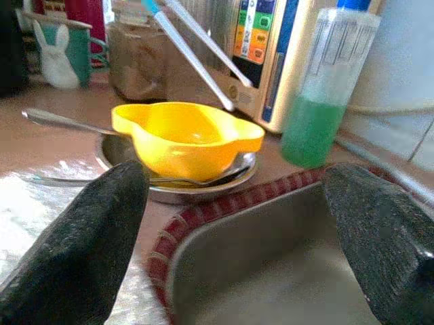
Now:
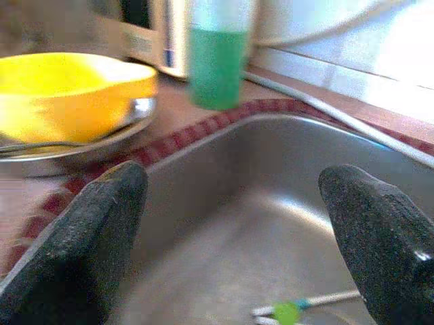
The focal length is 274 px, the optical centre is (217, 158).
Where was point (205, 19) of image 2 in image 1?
[311, 91]
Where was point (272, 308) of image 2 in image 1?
out of view
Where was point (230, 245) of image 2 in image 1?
[291, 295]
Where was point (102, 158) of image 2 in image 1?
[213, 197]
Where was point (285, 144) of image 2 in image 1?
hidden
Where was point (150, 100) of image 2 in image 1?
[255, 154]
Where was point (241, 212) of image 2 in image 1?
[306, 265]
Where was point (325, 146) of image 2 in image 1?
hidden
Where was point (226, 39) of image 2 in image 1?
[326, 110]
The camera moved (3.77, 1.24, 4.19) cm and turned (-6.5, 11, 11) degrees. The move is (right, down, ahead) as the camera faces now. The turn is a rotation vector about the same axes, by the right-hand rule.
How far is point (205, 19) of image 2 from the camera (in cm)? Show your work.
Match in image 1: (311, 91)
Lens distortion: small
Without the rotation = (311, 91) rotated by (6.5, -11, -11) degrees = (241, 49)
Parallax in x = 241 - 205 = 36 px
Pixels from centre = 241 - 217 = 24 px
Depth = (focal length * move right - pixels from centre * move ahead) / parallax = (274 * 3.77 - 24 * 4.19) / 36 = (1032.98 - 100.56) / 36 = 932.42 / 36 = 25.9 cm
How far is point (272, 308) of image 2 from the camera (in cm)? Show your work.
Match in image 1: out of view, so can't triangulate
Depth by eye ≈ 29.0 cm
